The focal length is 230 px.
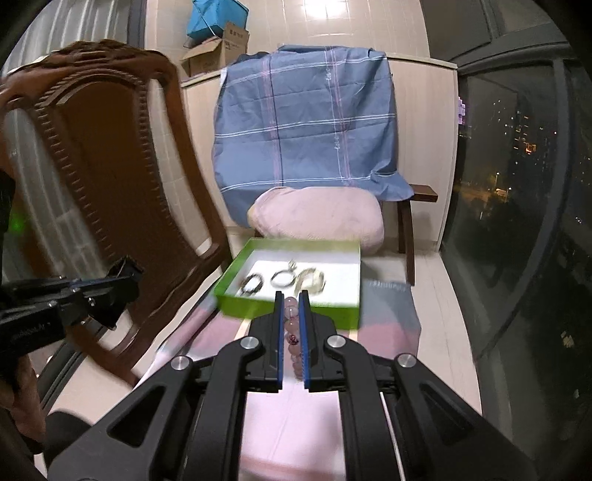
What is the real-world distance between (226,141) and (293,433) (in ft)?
4.024

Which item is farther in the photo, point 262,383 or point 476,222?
point 476,222

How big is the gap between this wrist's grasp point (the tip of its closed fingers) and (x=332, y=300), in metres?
0.345

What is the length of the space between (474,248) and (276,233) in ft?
3.047

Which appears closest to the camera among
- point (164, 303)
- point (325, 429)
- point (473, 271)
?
point (325, 429)

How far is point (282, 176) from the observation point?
3.588 feet

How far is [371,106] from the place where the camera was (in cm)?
90.5

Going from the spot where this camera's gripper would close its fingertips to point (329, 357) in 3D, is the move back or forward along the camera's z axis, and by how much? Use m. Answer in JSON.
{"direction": "back", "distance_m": 0.056}

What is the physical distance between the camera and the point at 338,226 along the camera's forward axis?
22.56 inches

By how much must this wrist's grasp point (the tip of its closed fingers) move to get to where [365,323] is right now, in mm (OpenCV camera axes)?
(131, 117, 257)

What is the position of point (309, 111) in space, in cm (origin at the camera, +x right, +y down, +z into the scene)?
(8.2, -63.5, 99.1)

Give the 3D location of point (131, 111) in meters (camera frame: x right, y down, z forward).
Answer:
(-0.290, -0.231, 0.281)

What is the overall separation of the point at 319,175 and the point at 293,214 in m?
0.517

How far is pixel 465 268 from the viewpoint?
88.5 centimetres

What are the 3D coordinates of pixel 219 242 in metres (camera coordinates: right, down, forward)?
(-0.171, 0.005, 0.516)

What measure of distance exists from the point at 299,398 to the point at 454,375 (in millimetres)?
720

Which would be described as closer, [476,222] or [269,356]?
[269,356]

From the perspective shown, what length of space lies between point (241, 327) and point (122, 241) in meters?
0.273

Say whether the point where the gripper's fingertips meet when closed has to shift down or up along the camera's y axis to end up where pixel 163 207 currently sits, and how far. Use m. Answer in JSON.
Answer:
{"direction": "up", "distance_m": 0.098}

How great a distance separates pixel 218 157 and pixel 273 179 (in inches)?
12.77

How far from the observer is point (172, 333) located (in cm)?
36.6

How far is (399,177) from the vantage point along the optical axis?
0.983 metres

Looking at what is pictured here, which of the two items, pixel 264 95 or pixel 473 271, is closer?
pixel 473 271

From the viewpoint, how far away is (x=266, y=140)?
109.2cm

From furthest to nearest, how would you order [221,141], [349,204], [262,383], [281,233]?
[221,141], [349,204], [281,233], [262,383]

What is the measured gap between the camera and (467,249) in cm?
89.4

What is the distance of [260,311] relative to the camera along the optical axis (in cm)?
40.2
